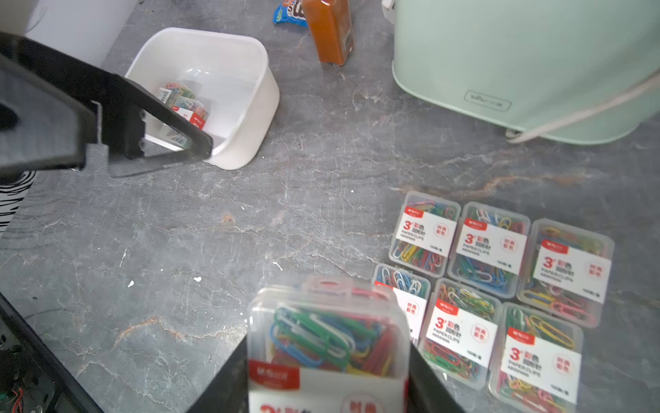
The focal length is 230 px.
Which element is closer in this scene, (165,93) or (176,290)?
(176,290)

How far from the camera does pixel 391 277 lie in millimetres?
223

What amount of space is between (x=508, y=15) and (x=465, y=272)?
0.602 ft

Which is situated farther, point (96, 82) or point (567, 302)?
point (567, 302)

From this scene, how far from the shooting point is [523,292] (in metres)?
0.19

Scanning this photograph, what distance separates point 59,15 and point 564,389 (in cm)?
92.7

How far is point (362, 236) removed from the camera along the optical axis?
0.858 feet

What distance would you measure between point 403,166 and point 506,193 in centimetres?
10.4

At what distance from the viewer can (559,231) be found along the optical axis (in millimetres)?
195

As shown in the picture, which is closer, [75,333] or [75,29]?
[75,333]

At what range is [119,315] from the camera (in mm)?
327

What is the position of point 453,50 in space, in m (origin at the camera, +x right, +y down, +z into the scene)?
(0.113, -0.125, 0.199)

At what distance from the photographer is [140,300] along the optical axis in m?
0.32

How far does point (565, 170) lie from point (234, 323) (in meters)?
0.38

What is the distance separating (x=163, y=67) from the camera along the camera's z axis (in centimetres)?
38.5

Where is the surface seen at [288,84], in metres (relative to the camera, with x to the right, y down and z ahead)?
(-0.052, -0.170, 0.347)

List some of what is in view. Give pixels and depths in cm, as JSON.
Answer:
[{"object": "blue candy packet", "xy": [288, 14], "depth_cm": 36.1}, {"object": "amber bottle", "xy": [330, 32], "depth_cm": 28.1}, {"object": "white storage box", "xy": [250, 107], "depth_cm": 27.2}]

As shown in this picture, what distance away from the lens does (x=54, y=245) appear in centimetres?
40.1
